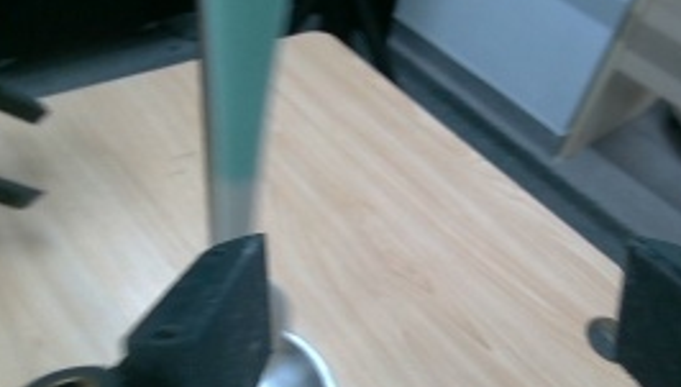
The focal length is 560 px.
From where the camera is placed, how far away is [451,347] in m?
0.452

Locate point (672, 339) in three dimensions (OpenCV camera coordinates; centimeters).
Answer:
(4.9, 2.2, 7.7)

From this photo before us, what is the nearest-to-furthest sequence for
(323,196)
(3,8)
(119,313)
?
1. (119,313)
2. (323,196)
3. (3,8)

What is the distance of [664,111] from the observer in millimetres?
1949

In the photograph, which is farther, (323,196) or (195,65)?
(195,65)

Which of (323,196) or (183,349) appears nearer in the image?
(183,349)

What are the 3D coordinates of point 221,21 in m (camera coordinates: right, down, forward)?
(-0.036, -0.053, 0.181)

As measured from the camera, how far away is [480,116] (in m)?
1.777

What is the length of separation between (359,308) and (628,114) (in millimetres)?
1677

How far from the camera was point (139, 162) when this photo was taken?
0.566 meters

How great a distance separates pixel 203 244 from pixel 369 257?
14.8 cm

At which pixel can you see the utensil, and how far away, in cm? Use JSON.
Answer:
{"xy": [241, 70], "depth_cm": 19.5}

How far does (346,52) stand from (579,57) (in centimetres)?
99.1

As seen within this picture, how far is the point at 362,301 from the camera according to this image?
0.476m

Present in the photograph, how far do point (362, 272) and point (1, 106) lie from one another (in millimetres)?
337

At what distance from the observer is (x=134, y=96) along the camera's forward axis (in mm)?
638

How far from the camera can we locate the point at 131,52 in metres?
1.748

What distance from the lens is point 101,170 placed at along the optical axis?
553mm
